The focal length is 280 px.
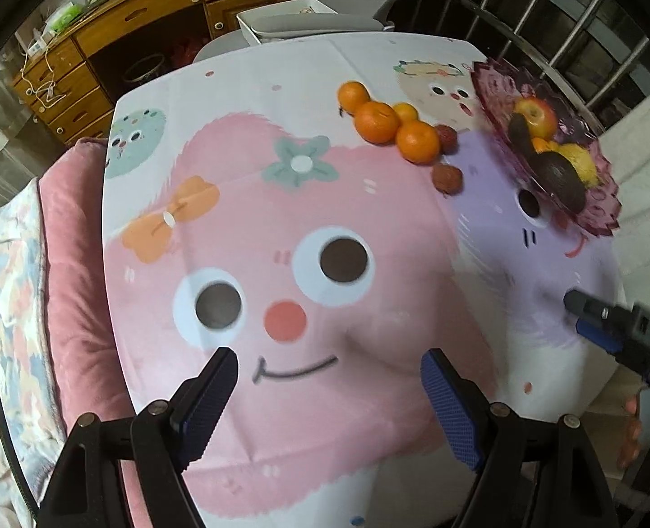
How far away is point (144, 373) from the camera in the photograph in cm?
19.5

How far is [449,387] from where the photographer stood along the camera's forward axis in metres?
0.08

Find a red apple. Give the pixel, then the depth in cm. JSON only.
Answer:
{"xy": [536, 114], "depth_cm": 24.7}

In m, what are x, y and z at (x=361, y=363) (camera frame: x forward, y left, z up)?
(0.210, -0.029, -0.078)

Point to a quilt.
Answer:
[71, 289]

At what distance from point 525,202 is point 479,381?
21.6 cm

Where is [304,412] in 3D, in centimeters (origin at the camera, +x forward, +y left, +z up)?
(19.6, 1.7, -11.6)

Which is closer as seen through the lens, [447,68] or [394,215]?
[394,215]

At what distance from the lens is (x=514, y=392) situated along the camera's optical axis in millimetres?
206

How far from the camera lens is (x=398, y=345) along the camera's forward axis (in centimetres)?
21.5

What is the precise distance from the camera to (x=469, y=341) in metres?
0.22

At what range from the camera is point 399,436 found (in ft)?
0.64

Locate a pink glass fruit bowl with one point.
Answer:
[598,208]

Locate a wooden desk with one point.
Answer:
(101, 41)

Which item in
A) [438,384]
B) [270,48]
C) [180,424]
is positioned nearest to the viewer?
[180,424]

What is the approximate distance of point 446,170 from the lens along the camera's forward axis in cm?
23.9

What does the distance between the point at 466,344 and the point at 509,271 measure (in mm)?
93

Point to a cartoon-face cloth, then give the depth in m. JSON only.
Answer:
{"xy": [282, 243], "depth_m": 0.233}

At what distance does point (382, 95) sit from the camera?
293 mm

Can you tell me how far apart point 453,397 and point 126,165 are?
0.36m

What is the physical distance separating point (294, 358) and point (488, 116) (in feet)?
0.94

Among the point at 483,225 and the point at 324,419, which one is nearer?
the point at 324,419

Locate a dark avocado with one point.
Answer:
(559, 179)
